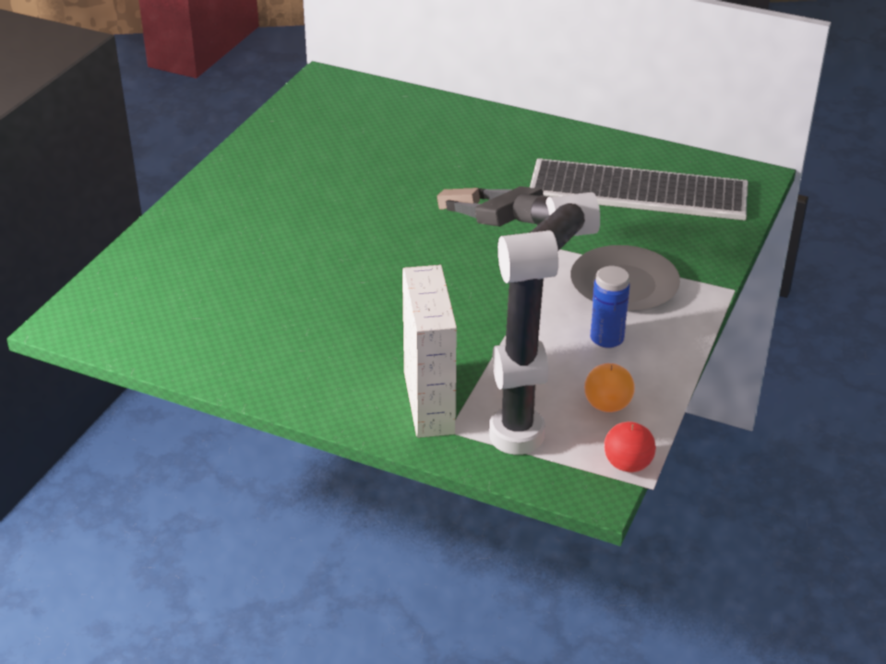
- Determine the distance from the block at (459, 196) to the jar at (610, 307). Use a full sentence.
- The straight-line distance between the block at (459, 196) and the jar at (610, 307) is 0.3 metres.
- As seen in the photo, which lies farther from the camera: the box at (429, 350) or the keyboard at (644, 188)? Use a full sentence.
- Of the box at (429, 350) and the keyboard at (644, 188), the more remote from the camera is the keyboard.
- Camera-to-block at (459, 196) range? Use a full sentence.
- The distance between the lens and the block at (459, 196) is 2.5 metres.
